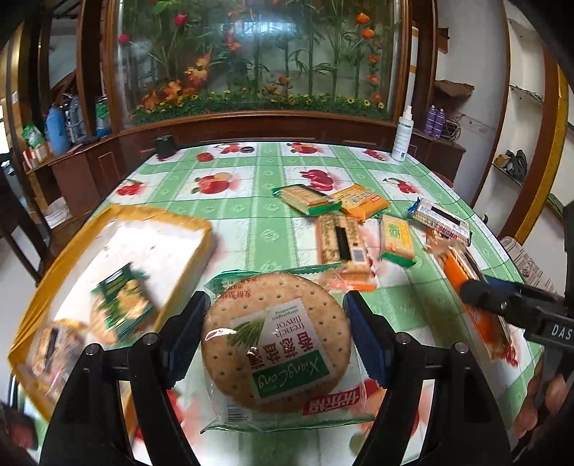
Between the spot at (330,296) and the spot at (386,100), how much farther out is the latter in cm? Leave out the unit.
98.8
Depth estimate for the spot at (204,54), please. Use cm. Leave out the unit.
85.1
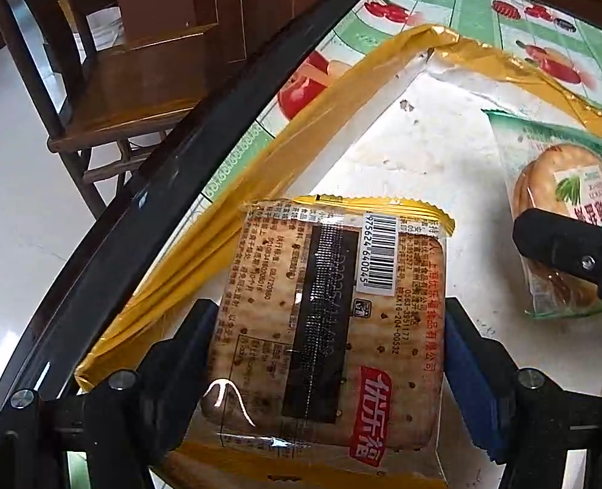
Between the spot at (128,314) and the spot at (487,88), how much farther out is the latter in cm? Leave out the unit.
11.8
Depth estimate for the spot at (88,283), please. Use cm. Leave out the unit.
15.8
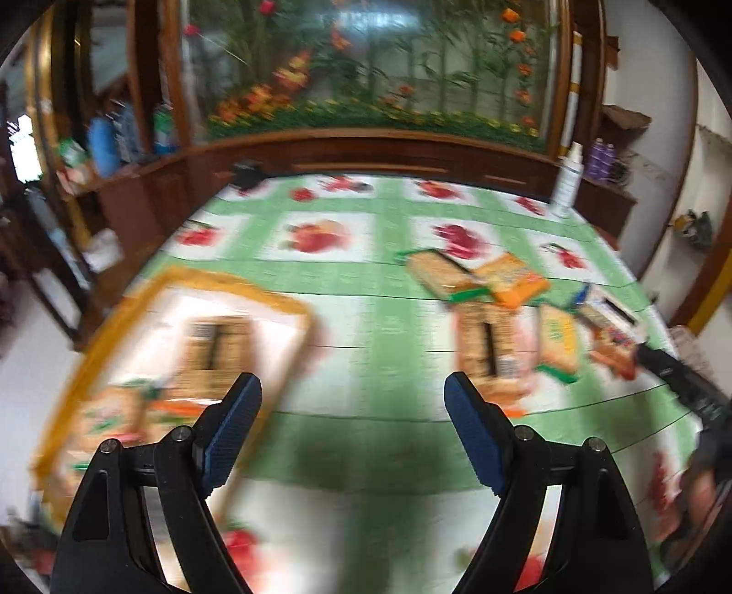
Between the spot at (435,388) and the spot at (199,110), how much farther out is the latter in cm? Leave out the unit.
75.5
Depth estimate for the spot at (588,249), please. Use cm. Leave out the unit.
38.3
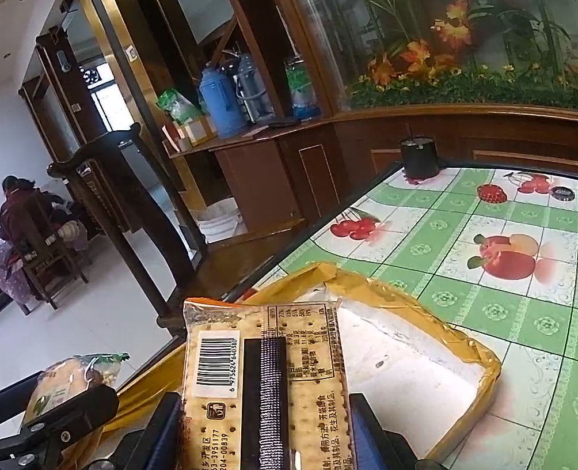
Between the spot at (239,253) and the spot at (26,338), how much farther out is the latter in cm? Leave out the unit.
108.2
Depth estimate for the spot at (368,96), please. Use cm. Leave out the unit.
127.8
